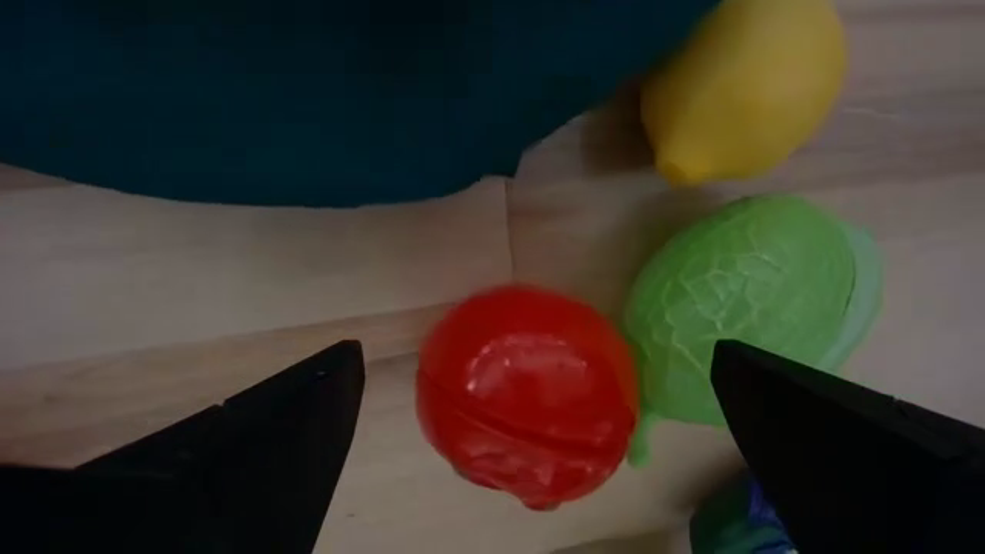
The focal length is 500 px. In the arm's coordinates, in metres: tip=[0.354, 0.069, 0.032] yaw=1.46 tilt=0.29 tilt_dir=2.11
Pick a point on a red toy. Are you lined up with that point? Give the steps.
Red toy: at (528, 391)
Going straight down, the gripper lands at: (542, 368)
Gap right in the picture: about -0.004 m
Gap up in the picture: about -0.004 m
Picture right, in the arm's axes = (cos(yaw), sin(yaw)) = (cos(1.46), sin(1.46)) = (0.111, 0.994)
Picture up, in the arm's axes = (-sin(yaw), cos(yaw)) = (-0.994, 0.111)
Move = gap right * picture right + gap up * picture up = -0.004 * (0.111, 0.994) + (-0.004) * (-0.994, 0.111) = (0.004, -0.004) m
New position = tip + move = (0.354, 0.069) + (0.004, -0.004) = (0.358, 0.065) m
Distance to move = sqrt(0.004^2 + (-0.004)^2) = 0.006 m
Lined up (within 0.02 m)? 0.006 < 0.02, so yes
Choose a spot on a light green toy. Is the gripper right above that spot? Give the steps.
Light green toy: at (751, 308)
Going straight down, the gripper lands at: (542, 368)
Gap right in the picture: about 0.049 m
Gap up in the picture: about 0.011 m
Picture right, in the arm's axes = (cos(yaw), sin(yaw)) = (cos(1.46), sin(1.46)) = (0.111, 0.994)
Picture up, in the arm's axes = (-sin(yaw), cos(yaw)) = (-0.994, 0.111)
Move = gap right * picture right + gap up * picture up = 0.049 * (0.111, 0.994) + 0.011 * (-0.994, 0.111) = (-0.005, 0.050) m
New position = tip + move = (0.354, 0.069) + (-0.005, 0.050) = (0.349, 0.119) m
Distance to move = sqrt((-0.005)^2 + 0.050^2) = 0.050 m
Lined up (within 0.02 m)? 0.050 >= 0.02, so no
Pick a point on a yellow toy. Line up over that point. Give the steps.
Yellow toy: at (745, 85)
Going straight down, the gripper lands at: (542, 368)
Gap right in the picture: about 0.044 m
Gap up in the picture: about 0.060 m
Picture right, in the arm's axes = (cos(yaw), sin(yaw)) = (cos(1.46), sin(1.46)) = (0.111, 0.994)
Picture up, in the arm's axes = (-sin(yaw), cos(yaw)) = (-0.994, 0.111)
Move = gap right * picture right + gap up * picture up = 0.044 * (0.111, 0.994) + 0.060 * (-0.994, 0.111) = (-0.055, 0.050) m
New position = tip + move = (0.354, 0.069) + (-0.055, 0.050) = (0.299, 0.119) m
Distance to move = sqrt((-0.055)^2 + 0.050^2) = 0.074 m
Already lined up (within 0.02 m)? 0.074 >= 0.02, so no
